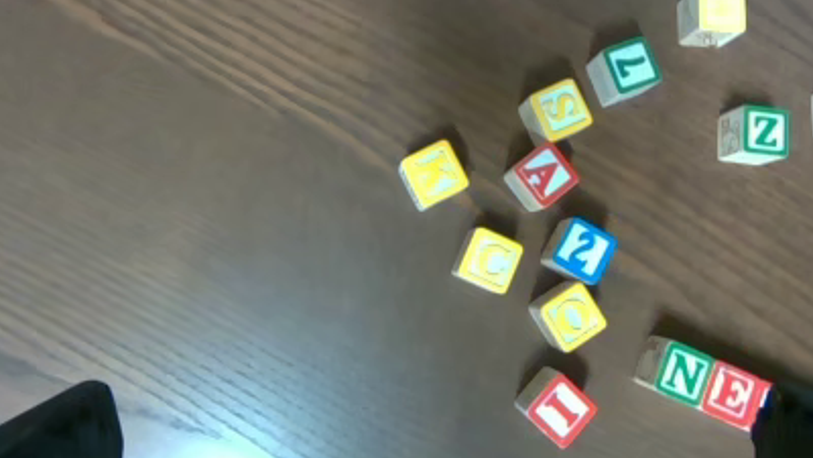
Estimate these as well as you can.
For the fingertips to be even with the yellow block near <433, 176>, the arm must advance 0.271 m.
The depth of the yellow cube near <488, 261> is 0.373 m.
Relative to the end effector, the yellow cube near <488, 261> falls on the right.
